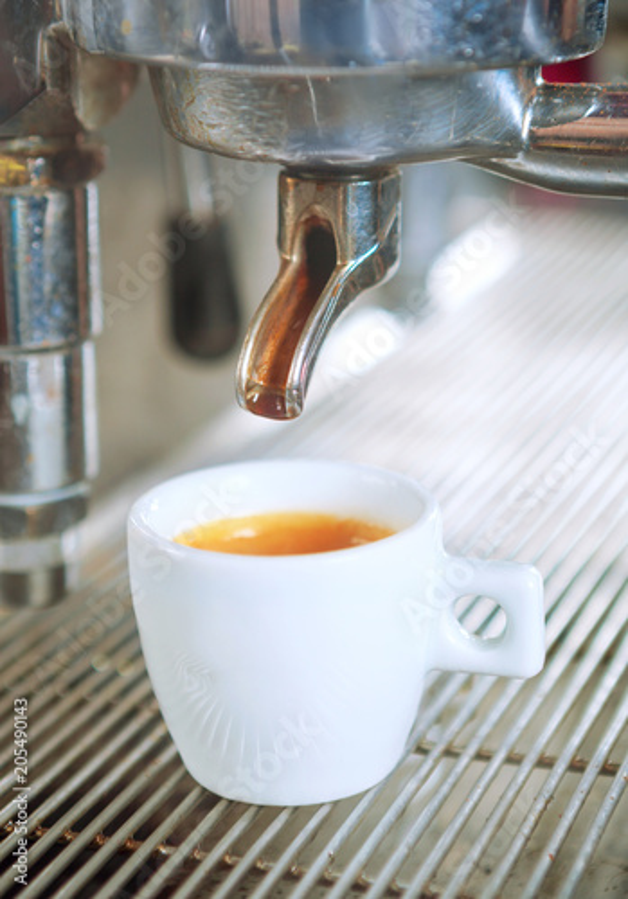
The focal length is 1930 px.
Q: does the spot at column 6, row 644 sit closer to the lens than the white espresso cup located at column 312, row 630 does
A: no
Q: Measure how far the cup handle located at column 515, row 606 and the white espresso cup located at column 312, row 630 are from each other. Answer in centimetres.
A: 4.6
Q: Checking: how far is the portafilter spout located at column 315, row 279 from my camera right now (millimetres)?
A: 373
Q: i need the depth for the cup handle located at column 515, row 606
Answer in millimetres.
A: 398
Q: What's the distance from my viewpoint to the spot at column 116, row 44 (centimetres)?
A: 35.3
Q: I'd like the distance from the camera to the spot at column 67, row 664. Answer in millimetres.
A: 454
